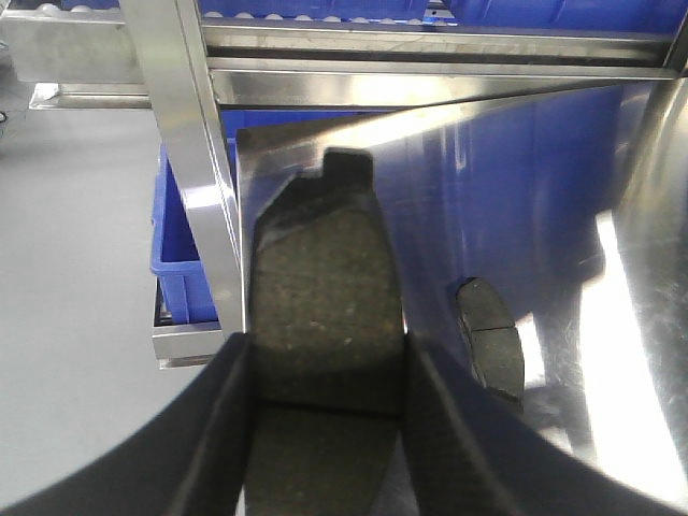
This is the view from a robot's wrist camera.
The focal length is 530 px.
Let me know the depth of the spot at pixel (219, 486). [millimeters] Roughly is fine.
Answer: 83 millimeters
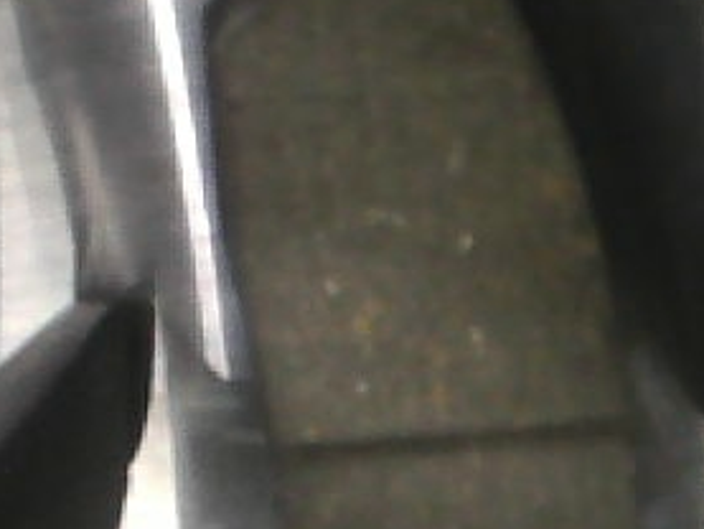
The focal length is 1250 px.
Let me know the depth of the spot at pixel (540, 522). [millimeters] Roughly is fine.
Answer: 125 millimeters
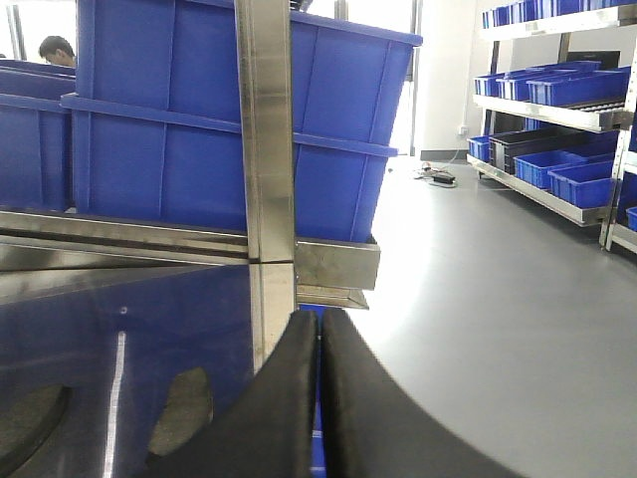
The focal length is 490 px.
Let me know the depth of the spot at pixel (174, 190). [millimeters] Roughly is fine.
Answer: 716 millimeters
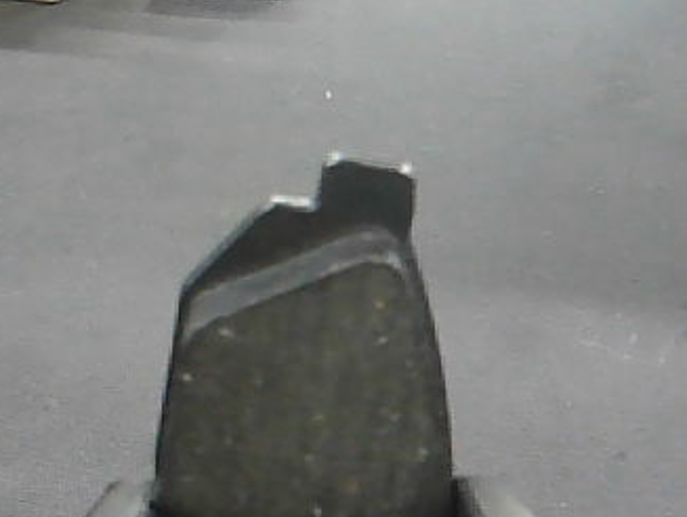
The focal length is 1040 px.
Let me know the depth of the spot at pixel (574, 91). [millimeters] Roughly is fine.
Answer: 877 millimeters
